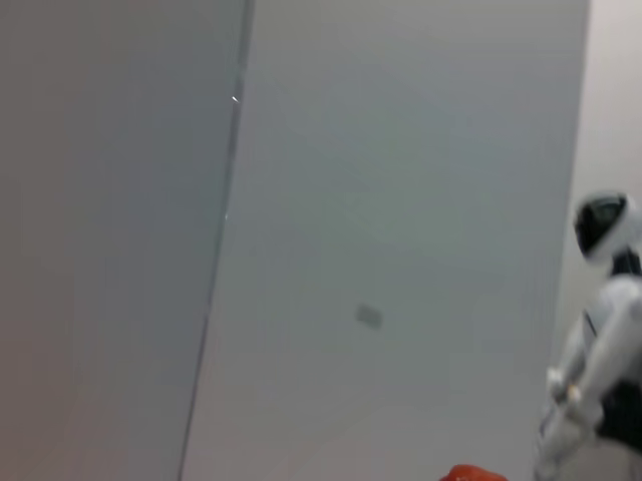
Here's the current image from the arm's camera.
deeper of the spot at pixel [343, 320] and the spot at pixel [582, 303] = spot at pixel [582, 303]
deeper of the spot at pixel [95, 156] and the spot at pixel [199, 357] = spot at pixel [199, 357]
deeper of the spot at pixel [139, 257] and the spot at pixel [66, 253] = spot at pixel [139, 257]
the spot at pixel [150, 450] camera range (cm) = 65.3
d(the spot at pixel [139, 257], the spot at pixel [95, 156]) (cm) = 11.4
